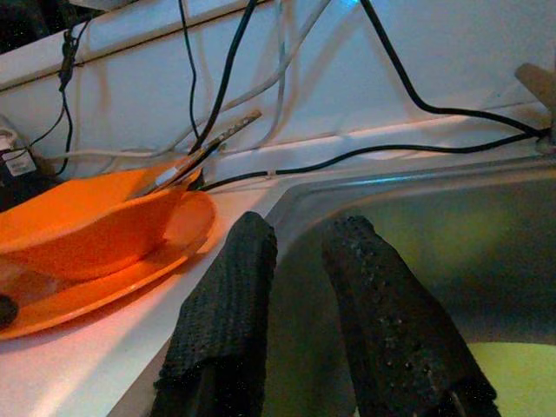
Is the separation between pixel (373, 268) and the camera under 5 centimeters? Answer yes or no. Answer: no
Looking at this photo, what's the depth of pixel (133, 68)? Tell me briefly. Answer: It's roughly 44.2 centimeters from the lens.
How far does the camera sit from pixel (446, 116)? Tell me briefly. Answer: About 36.0 centimeters from the camera.
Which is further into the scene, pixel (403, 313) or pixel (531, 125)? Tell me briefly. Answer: It's pixel (531, 125).
